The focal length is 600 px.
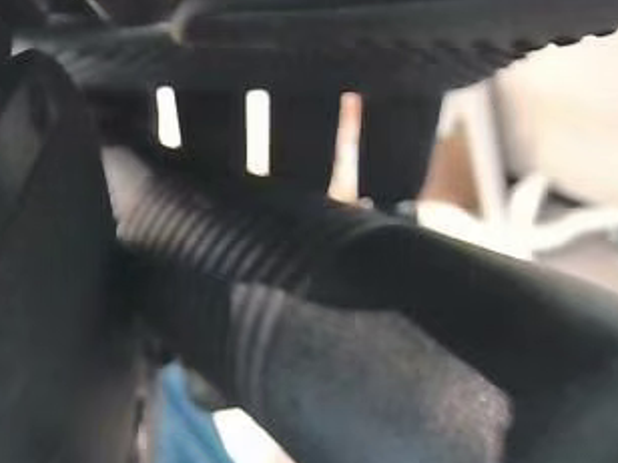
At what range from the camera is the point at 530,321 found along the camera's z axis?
72 mm

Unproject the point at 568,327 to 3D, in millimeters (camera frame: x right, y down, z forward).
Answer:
(29, 11, 71)

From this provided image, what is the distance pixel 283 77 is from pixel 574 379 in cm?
5.2

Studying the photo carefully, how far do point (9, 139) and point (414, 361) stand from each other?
0.052 meters

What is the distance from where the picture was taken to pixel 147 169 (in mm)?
105

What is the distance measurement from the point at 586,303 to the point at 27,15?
74mm

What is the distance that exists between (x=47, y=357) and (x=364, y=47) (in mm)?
55

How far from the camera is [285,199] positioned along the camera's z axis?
0.096 metres

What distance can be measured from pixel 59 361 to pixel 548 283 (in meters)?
0.063

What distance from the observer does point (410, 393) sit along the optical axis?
70 millimetres

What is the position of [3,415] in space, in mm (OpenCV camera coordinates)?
(-38, 23, 69)

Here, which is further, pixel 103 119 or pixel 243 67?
pixel 103 119

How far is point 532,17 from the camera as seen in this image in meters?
0.069

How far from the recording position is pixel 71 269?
0.075 m

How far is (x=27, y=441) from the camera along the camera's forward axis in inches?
2.86

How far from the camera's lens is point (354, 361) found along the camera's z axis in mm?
75

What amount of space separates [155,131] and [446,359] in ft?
0.228

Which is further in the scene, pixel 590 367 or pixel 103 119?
pixel 103 119

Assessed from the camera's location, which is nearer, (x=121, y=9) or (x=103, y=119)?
(x=121, y=9)

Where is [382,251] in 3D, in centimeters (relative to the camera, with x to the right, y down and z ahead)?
(1.0, 0.3, 8.5)

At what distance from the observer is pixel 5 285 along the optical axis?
0.064m
